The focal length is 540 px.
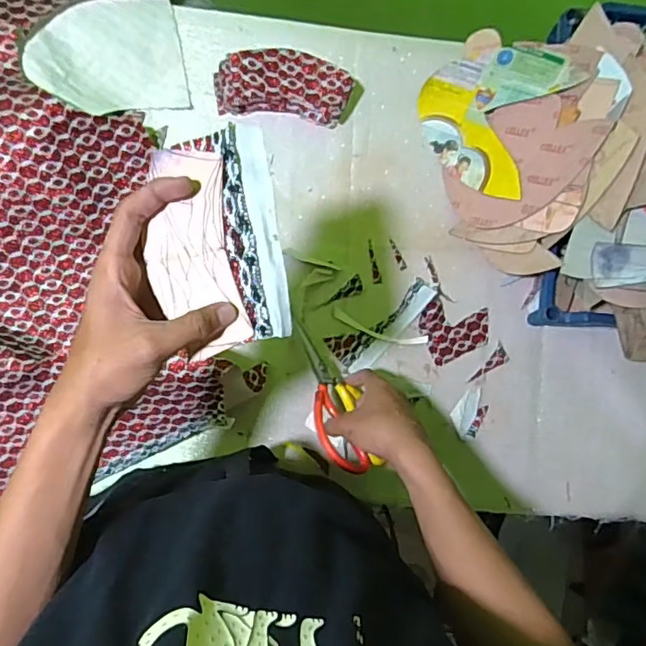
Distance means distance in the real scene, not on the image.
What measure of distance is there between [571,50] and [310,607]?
68.8 centimetres

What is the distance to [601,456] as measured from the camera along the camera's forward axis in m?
0.73

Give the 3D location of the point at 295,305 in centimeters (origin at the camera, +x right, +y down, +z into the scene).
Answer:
(-3.6, -1.8, 68.0)

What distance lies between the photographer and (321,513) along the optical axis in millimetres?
400

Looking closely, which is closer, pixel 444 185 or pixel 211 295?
pixel 211 295

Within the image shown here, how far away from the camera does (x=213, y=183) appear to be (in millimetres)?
364

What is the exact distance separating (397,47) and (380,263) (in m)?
0.27

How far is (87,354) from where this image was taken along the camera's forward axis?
12.70 inches

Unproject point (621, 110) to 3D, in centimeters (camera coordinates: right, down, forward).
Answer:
(32.3, -22.7, 65.7)

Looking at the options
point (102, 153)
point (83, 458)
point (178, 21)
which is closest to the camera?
point (83, 458)

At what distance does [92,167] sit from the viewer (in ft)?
2.02

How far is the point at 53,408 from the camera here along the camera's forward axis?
0.33 metres

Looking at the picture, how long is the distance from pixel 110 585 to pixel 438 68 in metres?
0.70

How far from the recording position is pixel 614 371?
75.1cm

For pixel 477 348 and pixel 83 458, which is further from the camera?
pixel 477 348

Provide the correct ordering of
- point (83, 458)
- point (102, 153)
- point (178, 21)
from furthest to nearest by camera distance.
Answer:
point (178, 21), point (102, 153), point (83, 458)

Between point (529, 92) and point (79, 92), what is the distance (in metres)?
0.52

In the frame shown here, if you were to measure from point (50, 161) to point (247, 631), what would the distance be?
1.735 feet

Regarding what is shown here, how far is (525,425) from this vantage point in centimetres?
72.3

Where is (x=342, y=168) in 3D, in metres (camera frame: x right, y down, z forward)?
(0.021, -0.190, 0.719)

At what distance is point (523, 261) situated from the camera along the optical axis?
0.70m

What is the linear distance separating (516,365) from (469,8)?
0.66 meters
